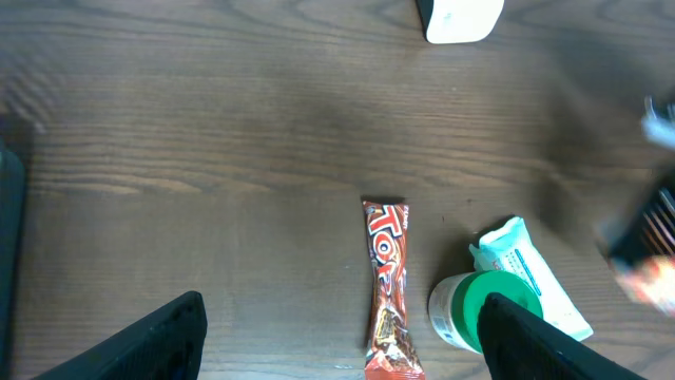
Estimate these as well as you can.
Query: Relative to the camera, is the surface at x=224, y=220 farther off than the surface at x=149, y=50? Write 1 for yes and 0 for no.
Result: 0
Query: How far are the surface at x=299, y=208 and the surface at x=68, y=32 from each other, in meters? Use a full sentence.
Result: The distance separating the surface at x=299, y=208 and the surface at x=68, y=32 is roughly 0.346 m.
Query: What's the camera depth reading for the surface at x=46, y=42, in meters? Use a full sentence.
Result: The camera is separated from the surface at x=46, y=42 by 0.391 m.
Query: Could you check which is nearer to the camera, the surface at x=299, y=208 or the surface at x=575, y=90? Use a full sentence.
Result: Depth-wise, of the surface at x=299, y=208 and the surface at x=575, y=90, the nearer is the surface at x=299, y=208.
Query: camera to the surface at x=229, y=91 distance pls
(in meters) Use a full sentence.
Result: The depth at the surface at x=229, y=91 is 0.393 m.
